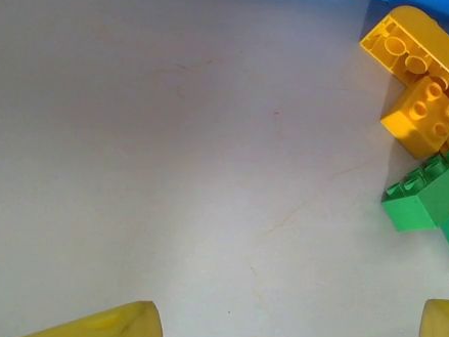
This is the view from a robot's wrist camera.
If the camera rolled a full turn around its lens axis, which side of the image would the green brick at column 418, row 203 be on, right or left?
right
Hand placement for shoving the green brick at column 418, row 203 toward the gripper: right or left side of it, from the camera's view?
right
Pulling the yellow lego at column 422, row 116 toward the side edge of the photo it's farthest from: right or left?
left
